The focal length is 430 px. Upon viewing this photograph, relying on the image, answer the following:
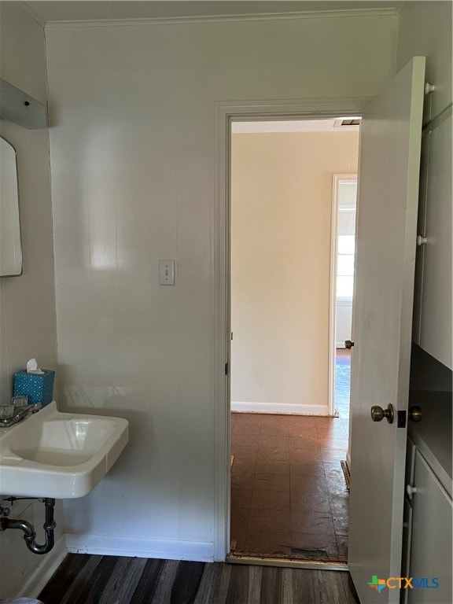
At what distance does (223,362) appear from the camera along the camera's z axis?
76.8 inches

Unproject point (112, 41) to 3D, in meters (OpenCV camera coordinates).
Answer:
(-0.49, -1.12, 1.85)

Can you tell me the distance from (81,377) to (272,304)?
204 cm

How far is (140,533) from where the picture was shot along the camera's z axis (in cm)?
209

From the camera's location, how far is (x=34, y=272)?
6.08ft

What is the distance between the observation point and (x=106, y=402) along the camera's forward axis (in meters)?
2.06

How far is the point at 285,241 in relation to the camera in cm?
367

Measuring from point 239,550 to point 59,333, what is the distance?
1.37m

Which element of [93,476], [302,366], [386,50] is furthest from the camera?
[302,366]

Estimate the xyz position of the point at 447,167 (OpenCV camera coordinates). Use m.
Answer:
(0.62, -0.38, 1.21)

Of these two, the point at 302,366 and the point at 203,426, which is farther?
the point at 302,366

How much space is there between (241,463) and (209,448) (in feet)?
3.43

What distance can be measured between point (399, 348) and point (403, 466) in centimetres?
38

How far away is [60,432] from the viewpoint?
173 cm

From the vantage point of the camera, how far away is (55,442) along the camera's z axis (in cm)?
171

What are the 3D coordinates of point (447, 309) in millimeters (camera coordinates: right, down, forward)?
(607, 20, 1179)

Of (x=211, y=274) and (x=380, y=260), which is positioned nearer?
(x=380, y=260)

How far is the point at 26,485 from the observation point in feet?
4.42

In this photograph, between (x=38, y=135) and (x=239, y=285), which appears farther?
(x=239, y=285)

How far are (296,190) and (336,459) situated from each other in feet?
6.99

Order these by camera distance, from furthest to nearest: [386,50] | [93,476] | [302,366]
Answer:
[302,366]
[386,50]
[93,476]

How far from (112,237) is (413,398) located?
147 centimetres

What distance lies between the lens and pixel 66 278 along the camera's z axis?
2010mm
